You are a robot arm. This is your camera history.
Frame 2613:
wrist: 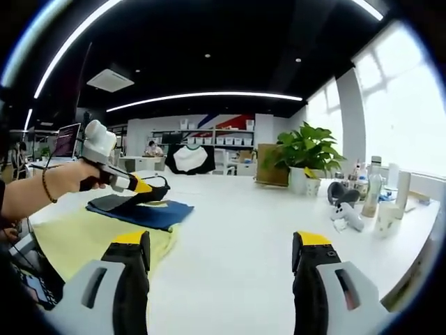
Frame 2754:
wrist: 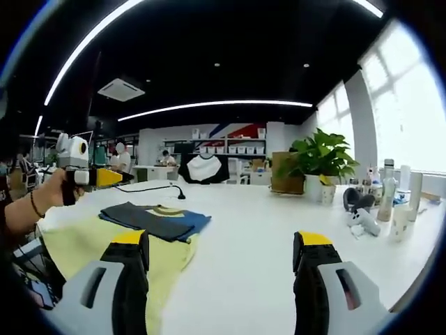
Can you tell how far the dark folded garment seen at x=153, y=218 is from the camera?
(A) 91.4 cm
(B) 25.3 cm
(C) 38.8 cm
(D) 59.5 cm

(C)

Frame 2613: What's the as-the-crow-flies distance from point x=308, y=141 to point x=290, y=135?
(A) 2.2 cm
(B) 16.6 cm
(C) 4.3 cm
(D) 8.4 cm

(B)

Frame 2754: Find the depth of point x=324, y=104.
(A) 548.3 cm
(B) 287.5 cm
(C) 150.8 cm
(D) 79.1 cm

(B)

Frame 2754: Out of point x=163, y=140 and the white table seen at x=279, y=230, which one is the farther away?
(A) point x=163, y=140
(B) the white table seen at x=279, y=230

(A)

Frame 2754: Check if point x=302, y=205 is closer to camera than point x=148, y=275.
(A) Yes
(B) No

(B)

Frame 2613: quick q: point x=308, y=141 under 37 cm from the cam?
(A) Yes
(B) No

(B)

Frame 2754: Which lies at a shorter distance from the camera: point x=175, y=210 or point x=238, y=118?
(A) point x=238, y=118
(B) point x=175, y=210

(B)

